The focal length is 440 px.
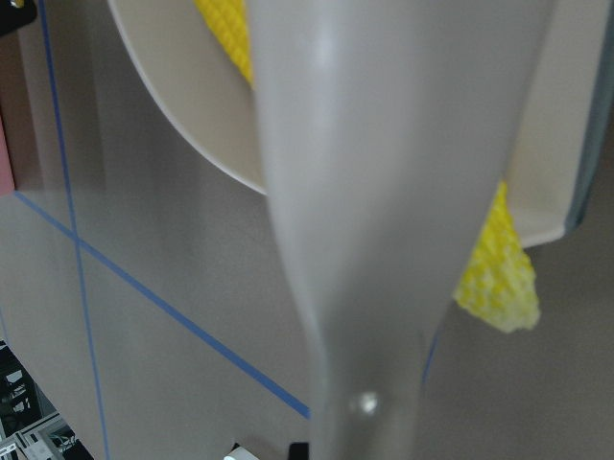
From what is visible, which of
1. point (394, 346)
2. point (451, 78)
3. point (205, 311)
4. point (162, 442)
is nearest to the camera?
point (451, 78)

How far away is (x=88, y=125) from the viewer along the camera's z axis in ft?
1.272

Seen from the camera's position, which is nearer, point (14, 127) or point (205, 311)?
point (205, 311)

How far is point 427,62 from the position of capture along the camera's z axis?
11.4cm

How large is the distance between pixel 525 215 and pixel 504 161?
0.027m

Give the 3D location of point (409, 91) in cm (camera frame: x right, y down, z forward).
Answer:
(2.7, -3.6, 11.7)

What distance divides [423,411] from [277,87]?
18.2 centimetres

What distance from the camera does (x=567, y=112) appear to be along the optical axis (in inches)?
5.45

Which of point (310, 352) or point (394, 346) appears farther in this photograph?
point (310, 352)

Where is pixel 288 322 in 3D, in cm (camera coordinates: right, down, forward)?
(-1.3, 6.0, 28.3)

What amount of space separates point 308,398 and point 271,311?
0.061 meters

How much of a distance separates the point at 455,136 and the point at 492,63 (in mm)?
21

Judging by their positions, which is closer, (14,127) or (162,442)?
(162,442)

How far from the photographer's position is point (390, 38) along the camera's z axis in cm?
11.1

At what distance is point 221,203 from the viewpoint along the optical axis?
29.4 cm

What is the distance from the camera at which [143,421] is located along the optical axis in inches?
19.68

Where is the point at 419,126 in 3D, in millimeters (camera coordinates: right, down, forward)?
(30, -28, 120)

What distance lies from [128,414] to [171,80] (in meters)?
0.462

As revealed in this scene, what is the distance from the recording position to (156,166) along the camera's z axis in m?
0.333

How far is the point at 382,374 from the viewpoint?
0.502 ft

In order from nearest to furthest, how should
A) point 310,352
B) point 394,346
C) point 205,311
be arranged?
point 394,346 → point 310,352 → point 205,311

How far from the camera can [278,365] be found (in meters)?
0.302

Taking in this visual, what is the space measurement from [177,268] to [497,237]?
0.273m
